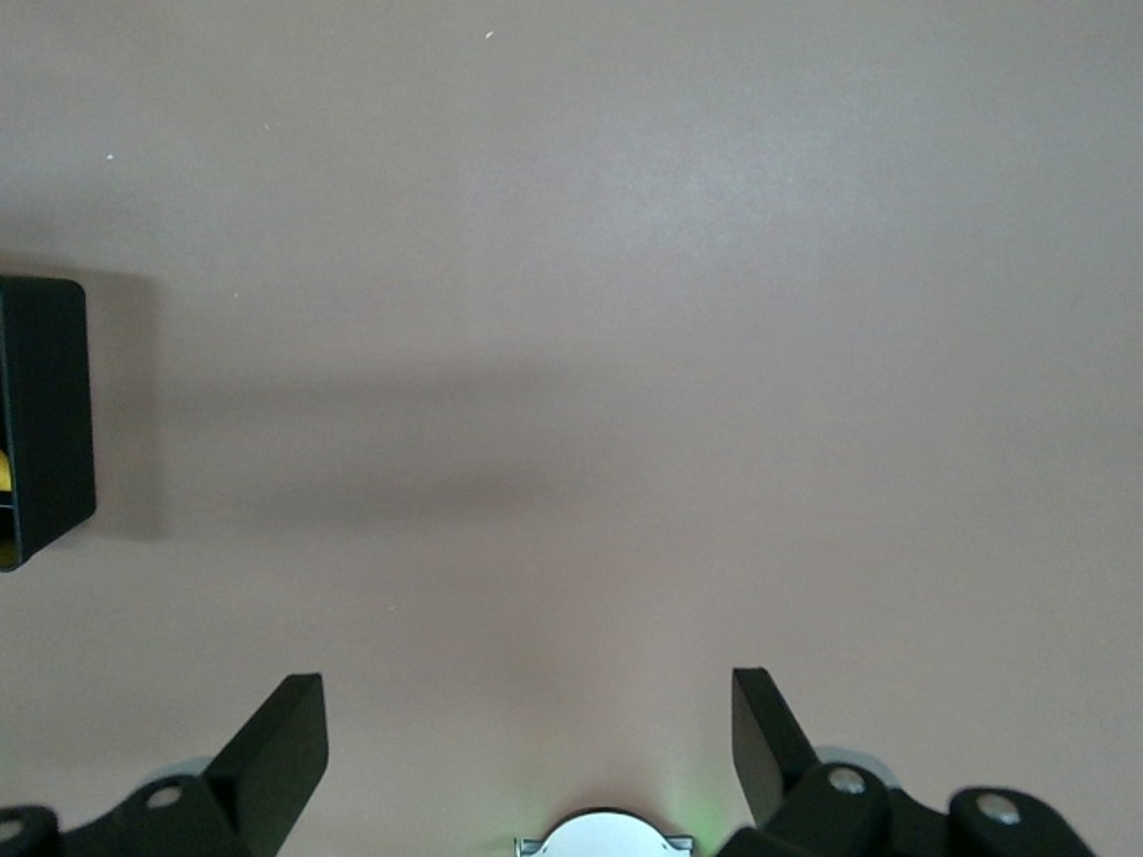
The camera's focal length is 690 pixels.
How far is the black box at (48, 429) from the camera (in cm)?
58.0
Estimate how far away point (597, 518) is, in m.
0.650
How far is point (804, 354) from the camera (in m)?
0.607
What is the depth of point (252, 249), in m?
0.599
